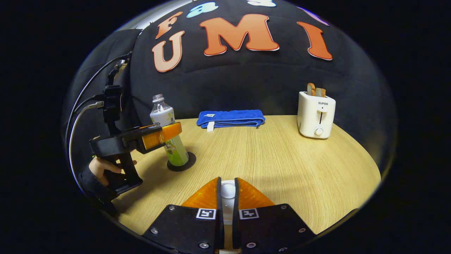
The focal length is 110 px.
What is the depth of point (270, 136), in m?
0.390
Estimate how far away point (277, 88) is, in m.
0.485
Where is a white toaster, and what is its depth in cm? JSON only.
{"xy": [315, 115], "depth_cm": 27.8}
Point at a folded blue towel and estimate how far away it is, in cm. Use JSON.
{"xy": [231, 118], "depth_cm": 53.4}
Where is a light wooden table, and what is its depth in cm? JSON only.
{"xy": [282, 165], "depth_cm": 23.8}
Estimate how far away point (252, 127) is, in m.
0.482
